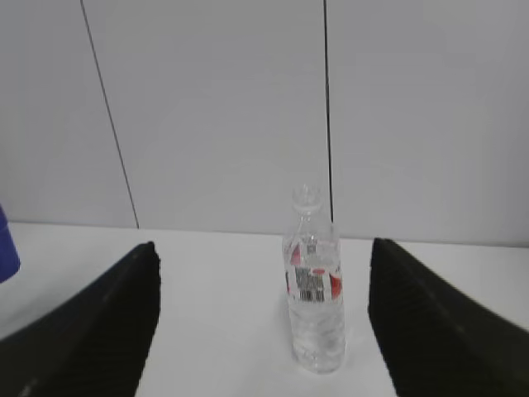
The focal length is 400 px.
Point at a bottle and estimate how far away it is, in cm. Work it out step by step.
Location: (314, 285)
Edge pixels: (285, 281), (341, 277)
Apparent size = √((341 - 285)² + (281 - 277)²) = 56 px
True size ≈ 5.5 cm
Distance from the camera = focal length · true size / apparent size = 400 · 5.5 / 56 = 39.3 cm
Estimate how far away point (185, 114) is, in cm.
63.2
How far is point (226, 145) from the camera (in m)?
0.639
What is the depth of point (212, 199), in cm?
69.1
